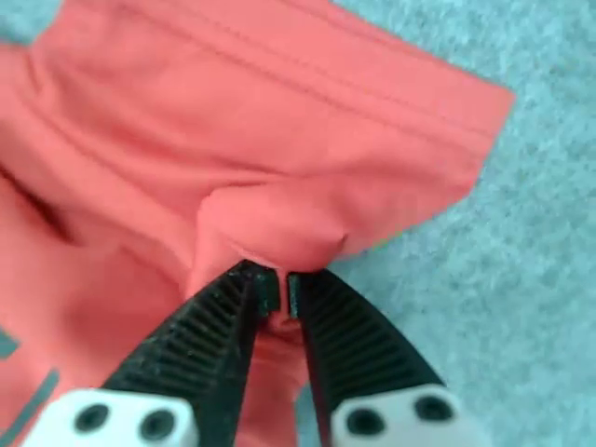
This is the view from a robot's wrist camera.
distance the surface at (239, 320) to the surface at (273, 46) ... 6.9 centimeters.
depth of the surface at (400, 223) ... 12.5 centimeters.
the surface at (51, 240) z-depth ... 12.6 centimeters.
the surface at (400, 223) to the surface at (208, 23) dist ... 7.6 centimeters.
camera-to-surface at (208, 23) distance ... 10.6 centimeters.
